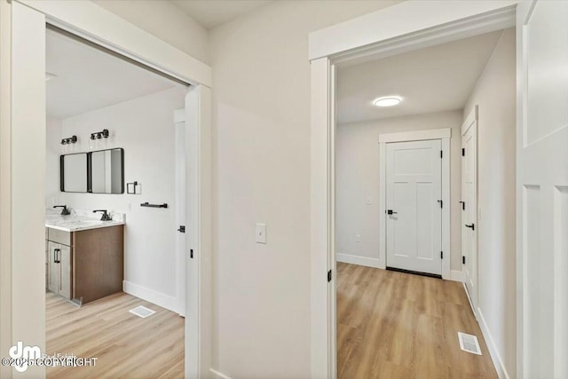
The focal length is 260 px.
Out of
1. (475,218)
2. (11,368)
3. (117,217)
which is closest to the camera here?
(11,368)

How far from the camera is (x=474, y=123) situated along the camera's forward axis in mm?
2660

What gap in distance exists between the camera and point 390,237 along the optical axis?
163 inches

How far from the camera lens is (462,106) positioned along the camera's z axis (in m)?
3.46

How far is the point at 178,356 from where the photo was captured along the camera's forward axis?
2076mm

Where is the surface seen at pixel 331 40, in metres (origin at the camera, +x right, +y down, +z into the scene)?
(0.23, -0.74, 1.29)

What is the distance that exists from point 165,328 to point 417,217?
141 inches

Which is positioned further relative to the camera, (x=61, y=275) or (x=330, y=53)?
(x=61, y=275)

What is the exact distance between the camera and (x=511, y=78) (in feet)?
5.43

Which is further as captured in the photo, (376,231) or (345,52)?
(376,231)

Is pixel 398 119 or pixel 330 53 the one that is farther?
pixel 398 119

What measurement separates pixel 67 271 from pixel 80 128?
202 centimetres

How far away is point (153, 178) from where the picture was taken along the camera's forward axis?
117 inches

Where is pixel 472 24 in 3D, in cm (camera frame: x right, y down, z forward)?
(76, -66, 105)

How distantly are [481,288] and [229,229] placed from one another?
2.44 metres

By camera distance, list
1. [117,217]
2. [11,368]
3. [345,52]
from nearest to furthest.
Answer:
[11,368], [345,52], [117,217]

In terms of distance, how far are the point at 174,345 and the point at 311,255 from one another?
5.53 feet

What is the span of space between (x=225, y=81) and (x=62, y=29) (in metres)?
0.80

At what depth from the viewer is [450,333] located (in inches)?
93.4

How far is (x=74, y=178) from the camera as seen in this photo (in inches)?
149

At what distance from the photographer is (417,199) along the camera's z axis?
3.95 m

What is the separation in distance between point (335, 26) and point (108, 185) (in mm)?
3368

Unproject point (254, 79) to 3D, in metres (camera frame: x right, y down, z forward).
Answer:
(-0.18, -0.65, 1.55)
